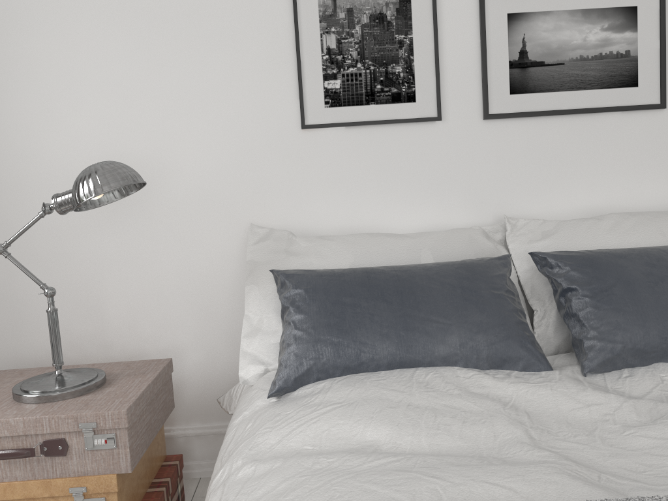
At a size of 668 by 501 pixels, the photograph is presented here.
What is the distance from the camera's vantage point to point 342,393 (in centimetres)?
154

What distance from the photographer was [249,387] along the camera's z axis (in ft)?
5.97

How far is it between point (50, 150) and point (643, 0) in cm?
236

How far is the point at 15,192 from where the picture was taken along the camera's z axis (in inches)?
88.0

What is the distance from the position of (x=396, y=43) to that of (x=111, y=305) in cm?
151

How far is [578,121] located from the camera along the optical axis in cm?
227

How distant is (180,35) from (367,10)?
718 millimetres

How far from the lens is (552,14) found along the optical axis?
2224mm

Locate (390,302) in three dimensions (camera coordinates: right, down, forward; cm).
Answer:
(17, 15, 173)

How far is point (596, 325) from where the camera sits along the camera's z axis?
1.69 m

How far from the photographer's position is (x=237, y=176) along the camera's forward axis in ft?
7.40

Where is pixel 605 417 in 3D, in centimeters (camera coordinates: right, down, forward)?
(66, 41, 141)

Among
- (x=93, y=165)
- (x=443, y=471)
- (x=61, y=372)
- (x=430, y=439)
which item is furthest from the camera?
(x=61, y=372)

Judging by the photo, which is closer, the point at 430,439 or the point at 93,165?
the point at 430,439

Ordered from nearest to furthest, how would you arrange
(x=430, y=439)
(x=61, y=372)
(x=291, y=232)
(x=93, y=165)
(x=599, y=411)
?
(x=430, y=439)
(x=599, y=411)
(x=93, y=165)
(x=61, y=372)
(x=291, y=232)

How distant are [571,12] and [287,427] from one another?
6.15 feet

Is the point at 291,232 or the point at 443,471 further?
the point at 291,232

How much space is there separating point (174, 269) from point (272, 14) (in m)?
1.06

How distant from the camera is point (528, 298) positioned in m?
2.02

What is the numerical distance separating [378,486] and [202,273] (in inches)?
54.3

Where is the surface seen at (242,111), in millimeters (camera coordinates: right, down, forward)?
(-351, -534, 2230)

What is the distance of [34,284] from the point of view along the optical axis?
2.27m

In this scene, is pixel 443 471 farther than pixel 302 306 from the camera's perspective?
No
